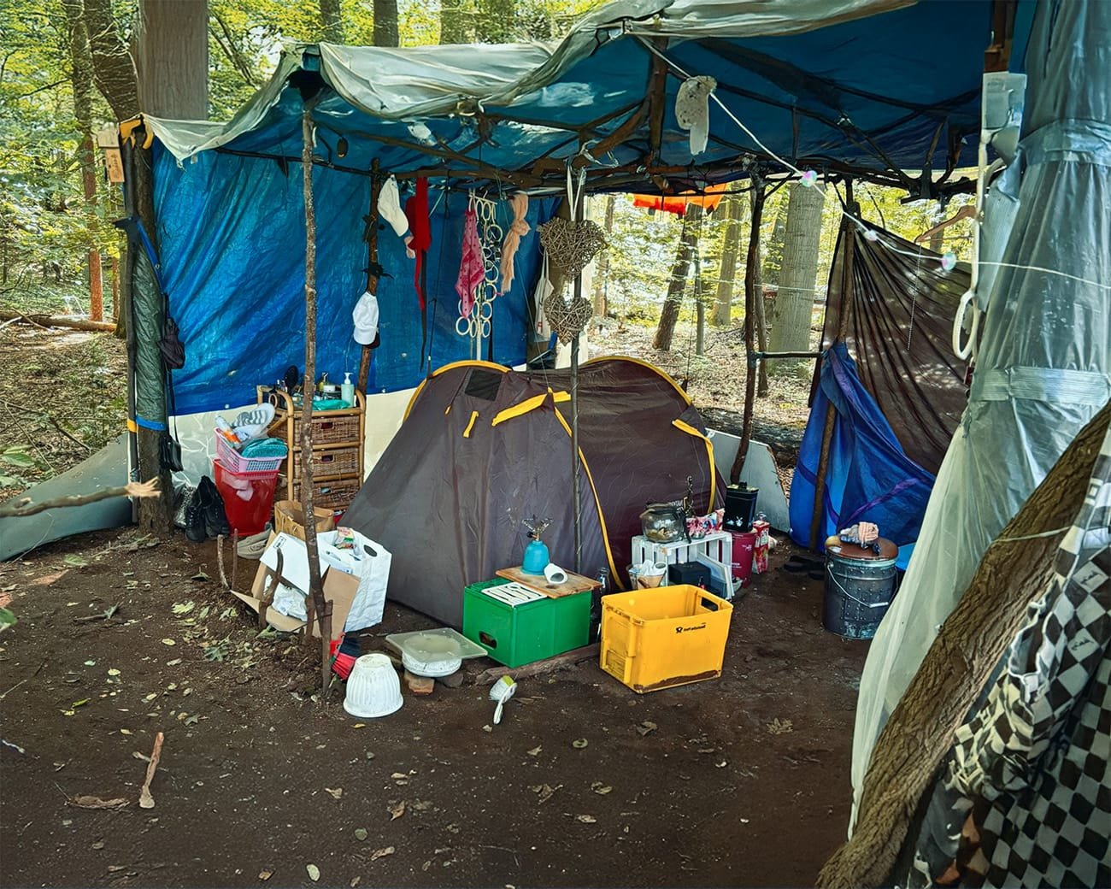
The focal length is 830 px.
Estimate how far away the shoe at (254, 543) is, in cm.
536.3
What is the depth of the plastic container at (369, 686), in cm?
347.5
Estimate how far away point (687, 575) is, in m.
4.387
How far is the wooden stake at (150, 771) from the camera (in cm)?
295.5
